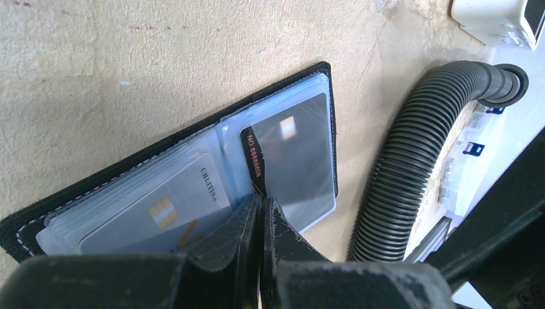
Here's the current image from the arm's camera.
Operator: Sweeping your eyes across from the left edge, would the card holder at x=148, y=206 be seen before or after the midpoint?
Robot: before
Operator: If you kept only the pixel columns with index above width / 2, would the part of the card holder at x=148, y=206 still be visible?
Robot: no
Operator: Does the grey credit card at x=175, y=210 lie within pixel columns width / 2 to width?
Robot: no
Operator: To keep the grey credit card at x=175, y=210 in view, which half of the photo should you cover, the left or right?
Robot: right
